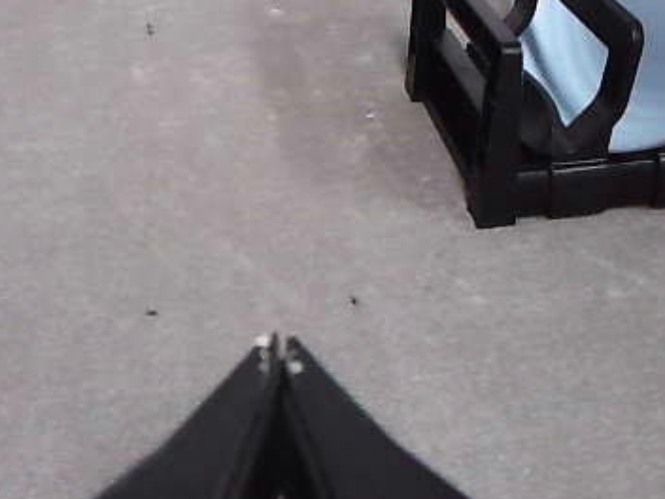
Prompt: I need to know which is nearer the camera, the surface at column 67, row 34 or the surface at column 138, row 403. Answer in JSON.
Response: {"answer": "surface at column 138, row 403"}

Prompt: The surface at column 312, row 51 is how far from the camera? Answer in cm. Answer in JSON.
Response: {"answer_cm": 45.9}

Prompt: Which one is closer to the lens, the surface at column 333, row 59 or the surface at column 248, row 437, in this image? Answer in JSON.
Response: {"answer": "surface at column 248, row 437"}

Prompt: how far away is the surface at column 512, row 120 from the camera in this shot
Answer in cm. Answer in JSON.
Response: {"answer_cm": 31.4}

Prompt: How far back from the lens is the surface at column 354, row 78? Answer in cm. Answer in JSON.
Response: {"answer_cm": 43.6}

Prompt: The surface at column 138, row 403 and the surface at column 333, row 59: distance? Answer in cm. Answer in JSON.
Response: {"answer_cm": 24.4}

